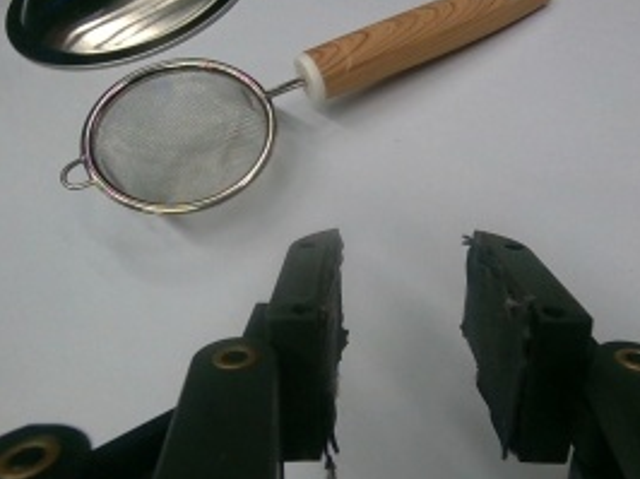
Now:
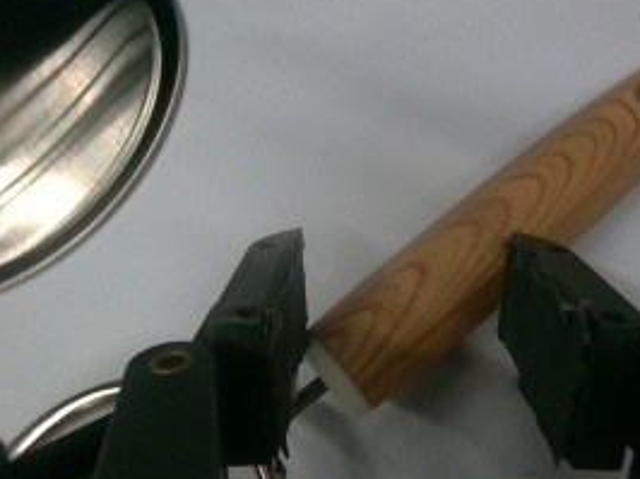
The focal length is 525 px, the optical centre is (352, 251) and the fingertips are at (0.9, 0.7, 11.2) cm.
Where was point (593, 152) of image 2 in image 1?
[466, 6]
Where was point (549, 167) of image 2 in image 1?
[443, 6]
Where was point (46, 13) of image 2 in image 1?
out of view
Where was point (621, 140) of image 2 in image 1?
[483, 5]
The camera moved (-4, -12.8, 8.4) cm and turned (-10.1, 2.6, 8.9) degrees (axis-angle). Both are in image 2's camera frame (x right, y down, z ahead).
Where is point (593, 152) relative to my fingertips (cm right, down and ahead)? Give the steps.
Same point in image 1: (466, 6)
Lens distortion: small
With the camera's turn undone = (466, 6) rotated by (10.1, -2.6, -8.9) degrees = (402, -130)
Shift in y = -130 - 152 = -282 px
Pixels from centre = -130 - 251 = -381 px
Depth = (focal length · move down - pixels from centre · move ahead) / shift = (525 · (-12.8) - (-381) · 8.4) / (-282) = (-6720 - (-3200.4)) / (-282) = -3519.6 / (-282) = 12.5 cm
Right of the camera = (x - centre x) · depth / focal length = (593 - 352) · 12.5 / 525 = 5.7 cm
Down from the camera = (y - centre y) · depth / focal length = (152 - 251) · 12.5 / 525 = -2.4 cm
From the fingertips = (right, down, depth) - fingertips = (5.7, -2.4, 12.5) - (0.9, 0.7, 11.2) = (4.8, -3.1, 1.3) cm
Between the fingers? no
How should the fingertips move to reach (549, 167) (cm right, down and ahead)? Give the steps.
Same point in image 1: (443, 6)
Lens distortion: small
With the camera's turn undone = (443, 6) rotated by (10.1, -2.6, -8.9) degrees = (377, -127)
Shift in y = -127 - 167 = -294 px
Pixels from centre = -127 - 251 = -378 px
Depth = (focal length · move down - pixels from centre · move ahead) / shift = (525 · (-12.8) - (-378) · 8.4) / (-294) = (-6720 - (-3175.2)) / (-294) = -3544.8 / (-294) = 12.1 cm
Right of the camera = (x - centre x) · depth / focal length = (549 - 352) · 12.1 / 525 = 4.5 cm
Down from the camera = (y - centre y) · depth / focal length = (167 - 251) · 12.1 / 525 = -1.9 cm
From the fingertips = (right, down, depth) - fingertips = (4.5, -1.9, 12.1) - (0.9, 0.7, 11.2) = (3.6, -2.6, 0.9) cm
Between the fingers? no
